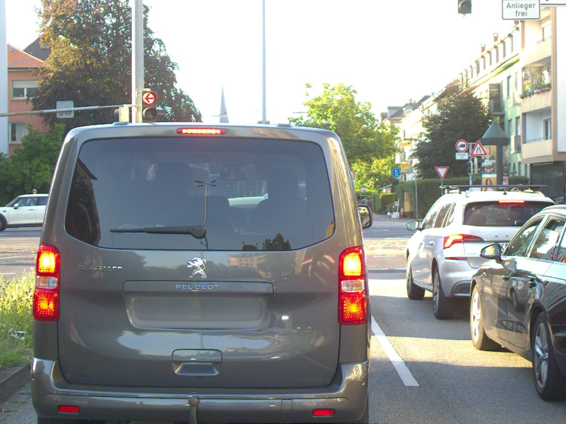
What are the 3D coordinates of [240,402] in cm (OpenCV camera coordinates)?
(-22, 97, 622)

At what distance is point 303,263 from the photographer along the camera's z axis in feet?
20.5

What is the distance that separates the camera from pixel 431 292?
55.8 ft

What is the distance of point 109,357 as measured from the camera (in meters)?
6.30

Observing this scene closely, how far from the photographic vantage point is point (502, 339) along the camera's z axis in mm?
11076

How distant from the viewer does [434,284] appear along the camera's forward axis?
51.4ft

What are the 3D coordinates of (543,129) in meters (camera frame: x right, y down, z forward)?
(15.92, -5.04, 74.12)

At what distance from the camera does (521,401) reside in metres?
9.02

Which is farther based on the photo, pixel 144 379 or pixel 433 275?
pixel 433 275

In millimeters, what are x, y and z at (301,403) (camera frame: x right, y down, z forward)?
(97, 977, 6221)

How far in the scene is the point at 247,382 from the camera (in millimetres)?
6243

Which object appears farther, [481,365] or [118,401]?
[481,365]

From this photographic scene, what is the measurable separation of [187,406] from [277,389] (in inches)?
18.6

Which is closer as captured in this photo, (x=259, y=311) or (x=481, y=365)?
(x=259, y=311)

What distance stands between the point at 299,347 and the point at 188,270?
0.70 meters

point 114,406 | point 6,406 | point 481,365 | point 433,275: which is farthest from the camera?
point 433,275

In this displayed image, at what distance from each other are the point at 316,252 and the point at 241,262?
1.31ft

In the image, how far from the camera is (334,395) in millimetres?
6293

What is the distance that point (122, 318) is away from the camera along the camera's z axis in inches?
248

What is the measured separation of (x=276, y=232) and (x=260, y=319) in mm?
480

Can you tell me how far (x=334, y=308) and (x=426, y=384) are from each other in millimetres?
3643

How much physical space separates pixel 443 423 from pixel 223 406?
2376mm

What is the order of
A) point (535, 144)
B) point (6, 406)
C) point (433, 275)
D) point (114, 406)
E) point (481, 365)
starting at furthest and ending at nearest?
point (535, 144) > point (433, 275) > point (481, 365) > point (6, 406) > point (114, 406)
